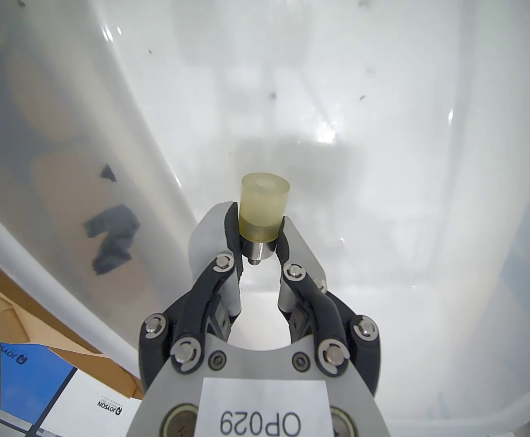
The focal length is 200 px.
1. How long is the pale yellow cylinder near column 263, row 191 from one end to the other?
39mm
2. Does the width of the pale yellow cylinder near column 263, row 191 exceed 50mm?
no
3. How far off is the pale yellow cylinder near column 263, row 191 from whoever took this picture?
101mm
